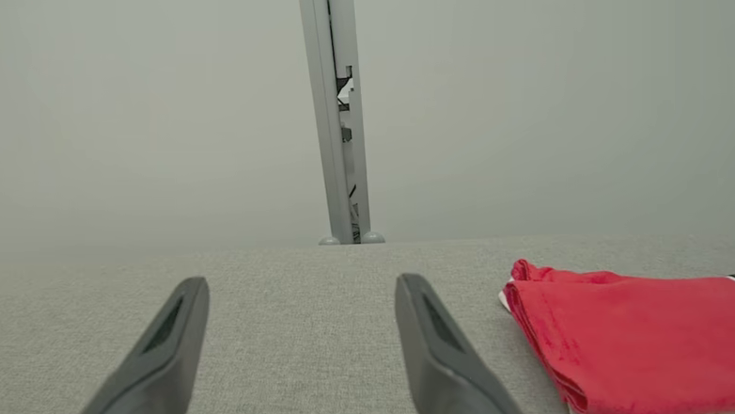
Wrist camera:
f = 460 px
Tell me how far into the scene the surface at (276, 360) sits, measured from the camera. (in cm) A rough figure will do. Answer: Around 30cm.
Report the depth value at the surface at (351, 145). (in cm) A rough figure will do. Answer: I'd say 72cm.
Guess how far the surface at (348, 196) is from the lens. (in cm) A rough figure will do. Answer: Roughly 76cm.
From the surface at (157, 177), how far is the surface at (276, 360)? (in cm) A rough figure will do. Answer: Looks like 54cm.
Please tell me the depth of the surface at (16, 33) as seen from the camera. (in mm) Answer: I'd estimate 632mm.
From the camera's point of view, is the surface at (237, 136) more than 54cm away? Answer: yes
